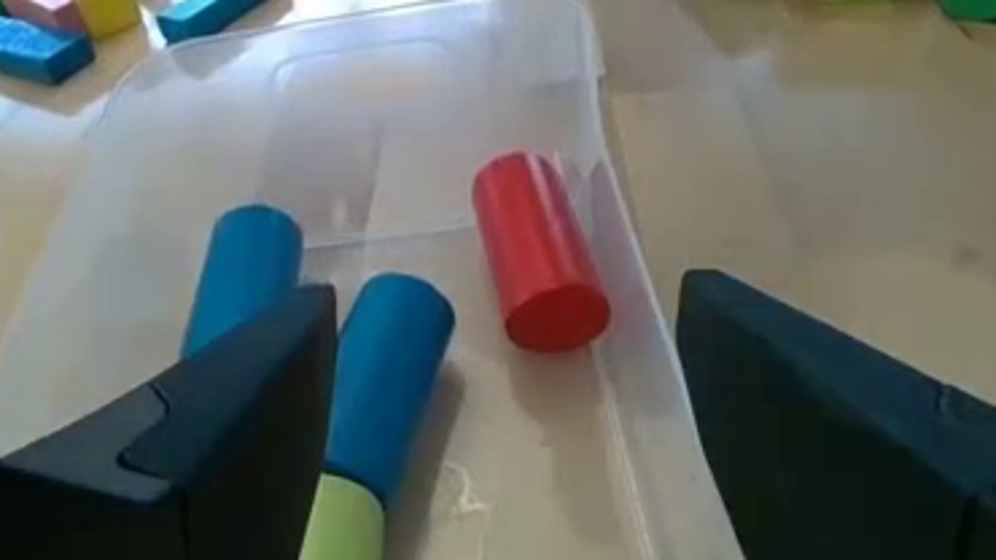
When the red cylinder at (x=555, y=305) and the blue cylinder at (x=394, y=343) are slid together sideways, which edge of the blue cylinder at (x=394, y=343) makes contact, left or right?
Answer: Right
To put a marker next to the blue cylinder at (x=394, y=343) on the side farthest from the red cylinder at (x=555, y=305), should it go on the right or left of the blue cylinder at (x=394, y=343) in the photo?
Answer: Left
